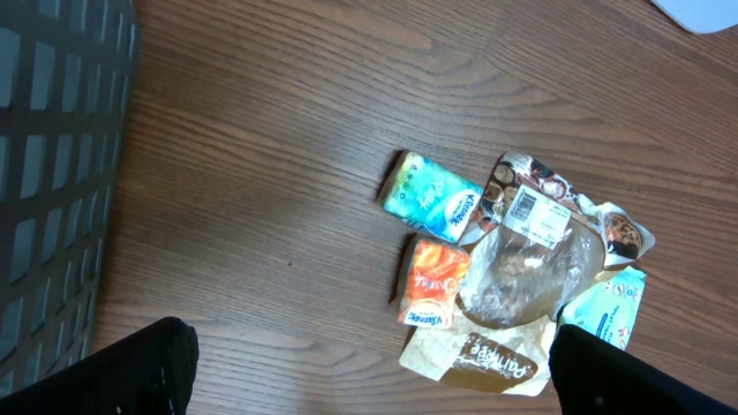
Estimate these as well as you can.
Question: depth of the point at 593,128
I need it in m. Reply in plain English.
Answer: Around 0.355 m.

Question: Tell me whether the point at 451,312 is closer to the camera than the point at 664,186. True or false?
Answer: true

Question: Can you estimate how far the point at 451,312 is from the point at 536,232? I need it in m. Reply in plain English.
Answer: Roughly 0.103 m in a straight line.

Question: Given the point at 10,265 and the point at 364,239, return the one closer to the camera. Reply in plain English.
Answer: It's the point at 10,265.

Question: How far is the point at 536,232 from me, looking through this camera? I need it in m. Reply in plain English.
Answer: It's roughly 0.325 m from the lens.

Question: The point at 518,129 is how far from the camera? I need it in m. Reply in plain English.
Answer: I'd estimate 0.341 m.

Question: Taking depth into account, what's the distance between the point at 664,186 and the point at 10,265? I need it in m. Reply in plain English.
Answer: approx 0.511 m

